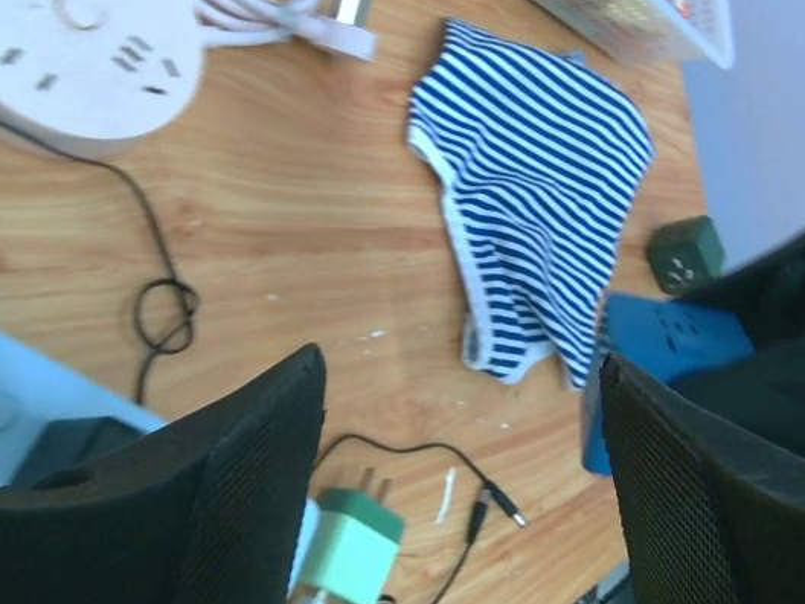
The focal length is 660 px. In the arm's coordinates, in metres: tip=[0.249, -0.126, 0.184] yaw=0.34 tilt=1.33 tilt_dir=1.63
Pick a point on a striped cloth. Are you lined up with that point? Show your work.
Striped cloth: pixel (529, 134)
Spot straight below the gripper: (130, 406)
Gap right in the image ~ 0.245 m
Gap up in the image ~ 0.225 m
Image right, in the arm's axes = (cos(yaw), sin(yaw)) = (cos(0.34), sin(0.34)) = (0.943, 0.333)
Image up, in the arm's axes = (-sin(yaw), cos(yaw)) = (-0.333, 0.943)
Move = gap right * image right + gap up * image up = 0.245 * (0.943, 0.333) + 0.225 * (-0.333, 0.943) = (0.156, 0.294) m
Target = tip + move = (0.249, -0.126) + (0.156, 0.294) = (0.405, 0.168) m
Distance to move = sqrt(0.156**2 + 0.294**2) = 0.333 m
Lined up (within 0.02 m)? 0.333 >= 0.02, so no
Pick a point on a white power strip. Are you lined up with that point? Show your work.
White power strip: pixel (44, 23)
Spot straight below the gripper: (130, 406)
Gap right in the image ~ -0.067 m
Gap up in the image ~ 0.128 m
Image right, in the arm's axes = (cos(yaw), sin(yaw)) = (cos(0.34), sin(0.34)) = (0.943, 0.333)
Image up, in the arm's axes = (-sin(yaw), cos(yaw)) = (-0.333, 0.943)
Move = gap right * image right + gap up * image up = -0.067 * (0.943, 0.333) + 0.128 * (-0.333, 0.943) = (-0.106, 0.098) m
Target = tip + move = (0.249, -0.126) + (-0.106, 0.098) = (0.143, -0.028) m
Distance to move = sqrt((-0.106)**2 + 0.098**2) = 0.144 m
Lined up (within 0.02 m)? 0.144 >= 0.02, so no
